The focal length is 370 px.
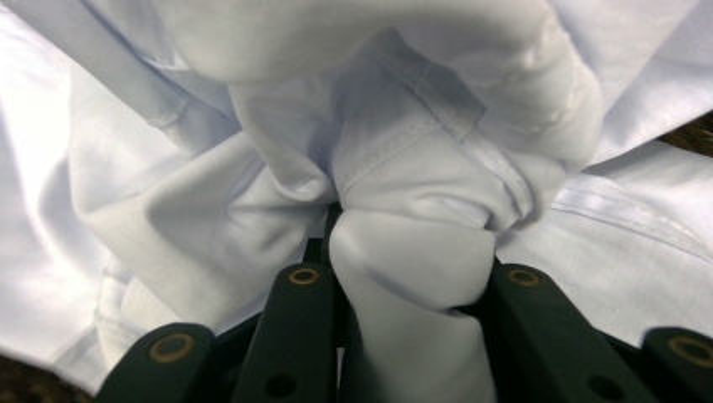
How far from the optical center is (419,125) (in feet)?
0.27

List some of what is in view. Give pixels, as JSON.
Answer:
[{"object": "white cloth", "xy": [404, 168]}]

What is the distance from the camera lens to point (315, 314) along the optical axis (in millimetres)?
62

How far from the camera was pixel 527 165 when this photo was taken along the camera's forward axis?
0.276ft

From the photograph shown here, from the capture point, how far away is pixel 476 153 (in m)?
0.08

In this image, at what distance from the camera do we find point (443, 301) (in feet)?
0.24

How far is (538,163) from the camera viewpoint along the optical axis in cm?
8.4

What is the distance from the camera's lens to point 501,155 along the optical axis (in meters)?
0.08
